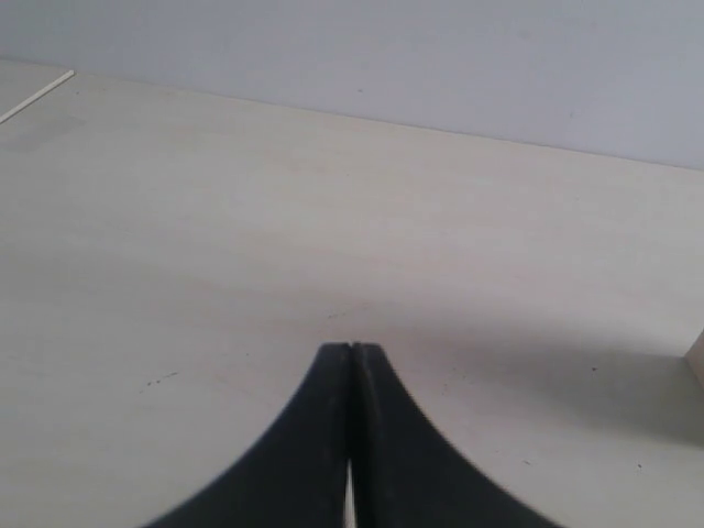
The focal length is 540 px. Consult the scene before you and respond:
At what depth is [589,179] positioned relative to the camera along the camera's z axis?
0.610 metres

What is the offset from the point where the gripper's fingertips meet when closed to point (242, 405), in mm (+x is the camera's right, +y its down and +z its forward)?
(-63, 63, 193)

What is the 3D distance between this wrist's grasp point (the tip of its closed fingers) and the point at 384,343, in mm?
250

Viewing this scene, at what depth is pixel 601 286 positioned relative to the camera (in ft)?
1.471

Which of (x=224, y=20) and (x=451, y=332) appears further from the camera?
(x=224, y=20)

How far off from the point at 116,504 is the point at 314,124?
46.3 cm

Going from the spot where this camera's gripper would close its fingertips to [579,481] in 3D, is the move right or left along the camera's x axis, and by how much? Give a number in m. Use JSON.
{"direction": "right", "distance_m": 0.124}

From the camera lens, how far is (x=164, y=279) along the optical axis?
389 millimetres

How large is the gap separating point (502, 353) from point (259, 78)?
44.8 cm

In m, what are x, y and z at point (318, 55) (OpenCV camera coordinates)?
(-0.037, -0.215, 0.634)

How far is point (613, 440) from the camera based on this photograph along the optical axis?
1.068 ft

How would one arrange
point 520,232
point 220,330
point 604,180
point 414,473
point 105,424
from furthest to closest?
point 604,180 → point 520,232 → point 220,330 → point 105,424 → point 414,473

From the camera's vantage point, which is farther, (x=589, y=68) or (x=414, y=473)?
(x=589, y=68)

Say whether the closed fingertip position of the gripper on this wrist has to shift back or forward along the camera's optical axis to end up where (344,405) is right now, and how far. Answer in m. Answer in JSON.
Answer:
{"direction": "back", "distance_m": 0.029}

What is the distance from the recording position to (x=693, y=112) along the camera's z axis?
0.638m

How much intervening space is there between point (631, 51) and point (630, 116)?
7.9 centimetres

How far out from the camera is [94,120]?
0.575 m

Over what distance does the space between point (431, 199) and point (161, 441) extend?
13.18 inches

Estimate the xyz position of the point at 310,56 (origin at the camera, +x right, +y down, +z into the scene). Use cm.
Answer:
(-4.6, -21.4, 63.6)

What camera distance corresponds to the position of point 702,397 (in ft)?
1.191

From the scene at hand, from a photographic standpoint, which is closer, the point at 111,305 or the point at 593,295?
the point at 111,305

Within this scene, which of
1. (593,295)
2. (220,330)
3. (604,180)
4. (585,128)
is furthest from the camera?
(585,128)

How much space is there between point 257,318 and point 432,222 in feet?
0.655

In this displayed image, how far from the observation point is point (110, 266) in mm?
394

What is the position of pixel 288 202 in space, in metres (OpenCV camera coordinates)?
(-0.056, -0.033, 0.492)

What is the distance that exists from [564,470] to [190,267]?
0.279m

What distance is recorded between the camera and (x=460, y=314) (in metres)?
0.399
